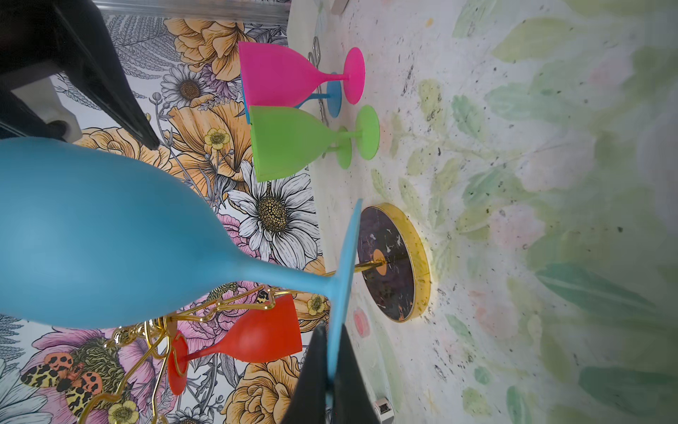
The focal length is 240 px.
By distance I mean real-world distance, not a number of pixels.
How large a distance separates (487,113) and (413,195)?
4.58 inches

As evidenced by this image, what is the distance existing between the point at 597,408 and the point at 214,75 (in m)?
0.873

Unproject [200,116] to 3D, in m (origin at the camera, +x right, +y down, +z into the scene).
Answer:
(-0.365, -0.232, 0.672)

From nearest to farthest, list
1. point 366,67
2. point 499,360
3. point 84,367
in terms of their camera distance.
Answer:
point 499,360 < point 366,67 < point 84,367

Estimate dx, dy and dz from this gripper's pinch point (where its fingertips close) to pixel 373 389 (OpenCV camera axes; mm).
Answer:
(91, 311, 403)

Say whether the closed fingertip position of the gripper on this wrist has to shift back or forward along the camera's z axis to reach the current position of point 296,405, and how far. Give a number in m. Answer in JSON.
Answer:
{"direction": "back", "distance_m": 0.035}

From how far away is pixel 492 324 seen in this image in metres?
0.210

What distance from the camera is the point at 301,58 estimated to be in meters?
0.323

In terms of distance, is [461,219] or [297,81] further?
[297,81]

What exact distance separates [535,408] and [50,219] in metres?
0.310

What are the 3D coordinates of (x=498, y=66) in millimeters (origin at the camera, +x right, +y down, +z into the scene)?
(123, -94, 174)

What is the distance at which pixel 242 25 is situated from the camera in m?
0.725

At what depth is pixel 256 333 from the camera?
13.18 inches

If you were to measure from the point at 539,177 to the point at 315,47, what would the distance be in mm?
496

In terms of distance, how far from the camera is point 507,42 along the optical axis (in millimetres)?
165

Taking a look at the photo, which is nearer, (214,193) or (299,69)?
(299,69)

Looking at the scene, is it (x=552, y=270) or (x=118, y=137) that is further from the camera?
(x=118, y=137)

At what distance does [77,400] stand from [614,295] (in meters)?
0.933

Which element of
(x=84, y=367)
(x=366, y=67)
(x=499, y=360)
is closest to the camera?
(x=499, y=360)

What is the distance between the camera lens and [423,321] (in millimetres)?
302

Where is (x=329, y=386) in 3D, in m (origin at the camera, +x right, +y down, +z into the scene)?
(0.000, 0.048, 0.067)

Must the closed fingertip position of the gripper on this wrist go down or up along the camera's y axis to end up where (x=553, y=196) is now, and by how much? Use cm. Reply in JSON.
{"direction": "up", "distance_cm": 5.5}

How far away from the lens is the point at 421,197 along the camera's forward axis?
0.272 m

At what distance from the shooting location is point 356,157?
1.350 feet

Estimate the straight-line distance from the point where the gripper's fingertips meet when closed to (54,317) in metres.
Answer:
0.100

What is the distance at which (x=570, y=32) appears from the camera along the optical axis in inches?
5.32

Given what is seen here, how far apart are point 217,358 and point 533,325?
72.2 centimetres
